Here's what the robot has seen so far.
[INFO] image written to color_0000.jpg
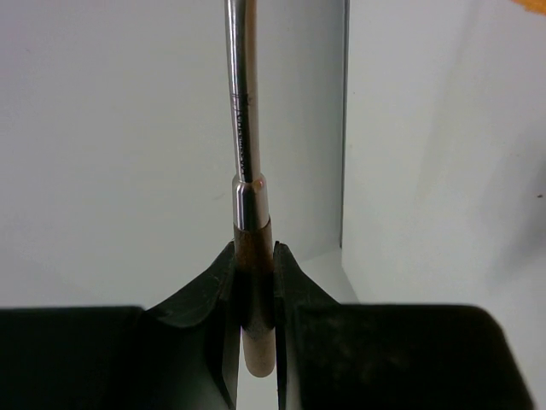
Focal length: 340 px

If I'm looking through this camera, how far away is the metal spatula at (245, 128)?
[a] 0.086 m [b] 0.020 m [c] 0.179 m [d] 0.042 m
[a]
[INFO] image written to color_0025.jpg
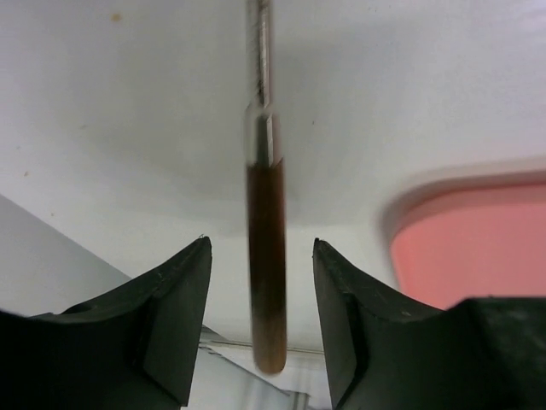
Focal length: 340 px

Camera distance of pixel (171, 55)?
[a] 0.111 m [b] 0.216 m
[a]
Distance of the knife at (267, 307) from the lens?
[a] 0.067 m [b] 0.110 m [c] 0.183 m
[b]
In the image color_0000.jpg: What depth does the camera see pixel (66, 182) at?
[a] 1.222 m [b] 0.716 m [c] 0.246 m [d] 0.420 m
[d]
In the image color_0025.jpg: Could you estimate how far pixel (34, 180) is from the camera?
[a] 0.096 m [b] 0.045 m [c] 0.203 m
[c]
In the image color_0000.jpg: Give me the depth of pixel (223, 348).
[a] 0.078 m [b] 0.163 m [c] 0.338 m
[a]
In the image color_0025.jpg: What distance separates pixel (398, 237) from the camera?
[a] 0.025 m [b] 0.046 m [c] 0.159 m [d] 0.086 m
[c]
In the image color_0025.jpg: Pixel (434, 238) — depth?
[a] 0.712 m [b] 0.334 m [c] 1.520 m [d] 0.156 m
[d]
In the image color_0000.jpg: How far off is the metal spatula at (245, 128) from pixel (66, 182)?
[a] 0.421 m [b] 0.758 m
[a]
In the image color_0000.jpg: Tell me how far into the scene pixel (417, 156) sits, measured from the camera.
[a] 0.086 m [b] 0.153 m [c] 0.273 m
[c]
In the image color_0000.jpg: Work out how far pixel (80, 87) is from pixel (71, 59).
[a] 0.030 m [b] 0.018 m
[a]
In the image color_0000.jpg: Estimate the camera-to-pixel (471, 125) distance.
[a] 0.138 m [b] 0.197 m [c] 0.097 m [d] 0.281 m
[b]
